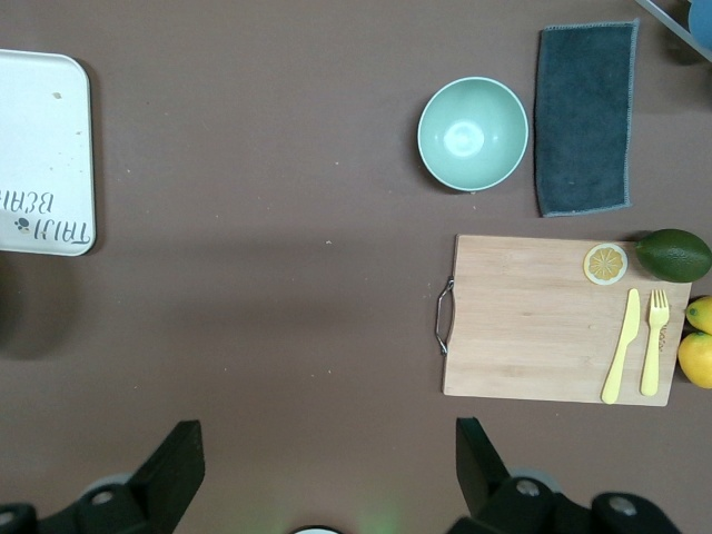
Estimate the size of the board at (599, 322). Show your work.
True size ≈ 32.8 cm
Opposite edges: (451, 314), (683, 327)
Apparent size = √((683 - 451)² + (327 - 314)²) = 232 px
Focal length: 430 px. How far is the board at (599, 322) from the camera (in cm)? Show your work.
Distance from the camera = focal length · true size / apparent size = 430 · 32.8 / 232 = 60.8 cm
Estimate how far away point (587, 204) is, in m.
0.58
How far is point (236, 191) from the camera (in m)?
0.59
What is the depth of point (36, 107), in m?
0.57
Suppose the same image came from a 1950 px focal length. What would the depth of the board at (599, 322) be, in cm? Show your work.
Distance from the camera = focal length · true size / apparent size = 1950 · 32.8 / 232 = 275.7 cm
